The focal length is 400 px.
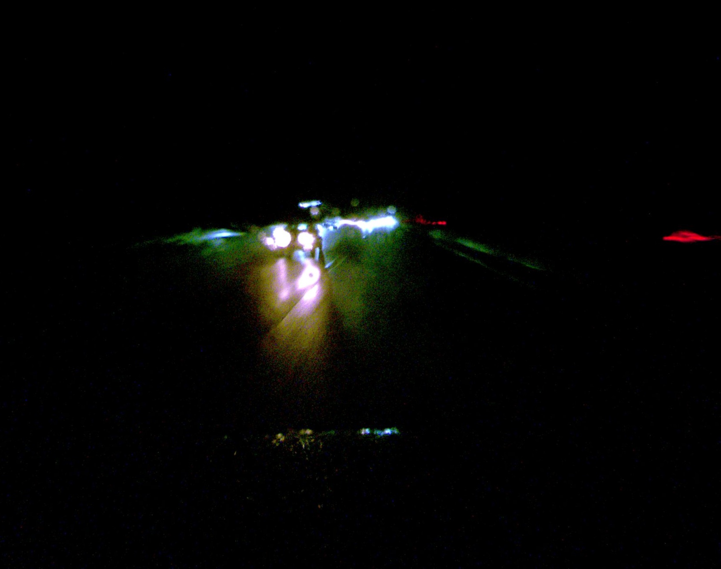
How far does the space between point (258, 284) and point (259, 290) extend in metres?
0.90

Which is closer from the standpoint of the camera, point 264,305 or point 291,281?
point 264,305

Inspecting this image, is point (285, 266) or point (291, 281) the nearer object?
point (291, 281)

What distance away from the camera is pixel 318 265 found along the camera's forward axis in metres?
14.8

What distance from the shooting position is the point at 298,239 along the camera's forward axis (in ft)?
59.8

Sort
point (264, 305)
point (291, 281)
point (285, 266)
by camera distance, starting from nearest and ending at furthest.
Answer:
point (264, 305), point (291, 281), point (285, 266)

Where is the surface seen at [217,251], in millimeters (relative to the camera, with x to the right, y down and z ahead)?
(-8131, -1886, 23268)

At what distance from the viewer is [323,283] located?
10813mm

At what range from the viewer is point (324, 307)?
780cm

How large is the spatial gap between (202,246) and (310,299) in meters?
22.1

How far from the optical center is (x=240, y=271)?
13.8 metres

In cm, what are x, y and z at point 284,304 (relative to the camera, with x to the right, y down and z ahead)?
(-152, 39, 824)

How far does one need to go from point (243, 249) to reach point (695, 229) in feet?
153

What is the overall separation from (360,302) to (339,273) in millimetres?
4568

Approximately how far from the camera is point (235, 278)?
12.2 meters

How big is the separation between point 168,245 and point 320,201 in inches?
717

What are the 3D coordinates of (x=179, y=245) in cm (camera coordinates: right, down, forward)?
(-1131, -247, 2565)

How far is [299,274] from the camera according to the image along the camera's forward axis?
41.4 feet

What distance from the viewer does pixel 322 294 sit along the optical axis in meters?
9.09

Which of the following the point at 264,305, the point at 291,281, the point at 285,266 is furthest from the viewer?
the point at 285,266

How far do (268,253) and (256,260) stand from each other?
10.8 ft

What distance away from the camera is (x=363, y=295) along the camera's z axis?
897cm
